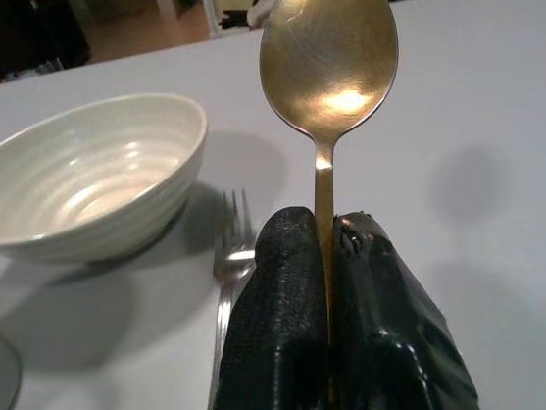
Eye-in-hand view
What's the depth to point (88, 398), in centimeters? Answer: 19.2
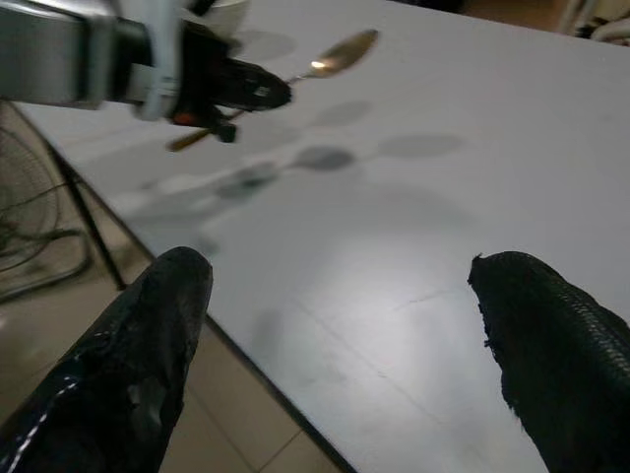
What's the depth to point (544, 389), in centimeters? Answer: 7.2
